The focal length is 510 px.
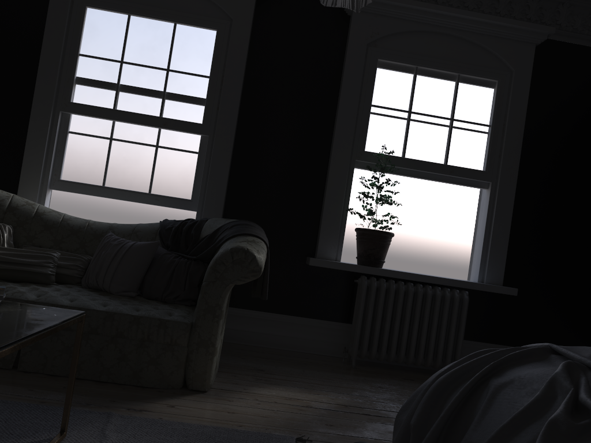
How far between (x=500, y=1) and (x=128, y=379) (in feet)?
15.9

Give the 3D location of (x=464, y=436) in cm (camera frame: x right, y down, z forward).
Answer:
(69, 84, 208)

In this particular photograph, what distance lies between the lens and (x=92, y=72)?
4745 mm

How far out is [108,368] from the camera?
3.13 meters

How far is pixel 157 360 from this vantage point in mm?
3189

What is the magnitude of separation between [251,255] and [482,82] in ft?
10.6

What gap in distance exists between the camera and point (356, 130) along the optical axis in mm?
4909

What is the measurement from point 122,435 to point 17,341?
3.16 ft

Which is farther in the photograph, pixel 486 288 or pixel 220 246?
pixel 486 288

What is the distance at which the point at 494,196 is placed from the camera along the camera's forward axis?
5027 millimetres

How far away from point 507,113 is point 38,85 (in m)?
4.44

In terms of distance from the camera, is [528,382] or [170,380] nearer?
[528,382]

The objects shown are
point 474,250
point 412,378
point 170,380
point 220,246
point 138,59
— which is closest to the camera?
point 170,380

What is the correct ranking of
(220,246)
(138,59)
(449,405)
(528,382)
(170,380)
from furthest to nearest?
(138,59) → (220,246) → (170,380) → (449,405) → (528,382)

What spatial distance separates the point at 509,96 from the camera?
5.04 meters

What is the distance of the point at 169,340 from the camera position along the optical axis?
321 centimetres

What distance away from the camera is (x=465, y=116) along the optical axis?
5.02 meters

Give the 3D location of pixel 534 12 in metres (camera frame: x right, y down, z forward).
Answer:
(2.39, -2.19, 5.12)

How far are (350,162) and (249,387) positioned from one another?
240 cm

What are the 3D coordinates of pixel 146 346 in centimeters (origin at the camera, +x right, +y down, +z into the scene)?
(-93, 72, 320)

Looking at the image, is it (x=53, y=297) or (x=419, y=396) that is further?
(x=53, y=297)

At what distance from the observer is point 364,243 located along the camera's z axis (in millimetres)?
4726

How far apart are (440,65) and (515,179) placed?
1.33 metres
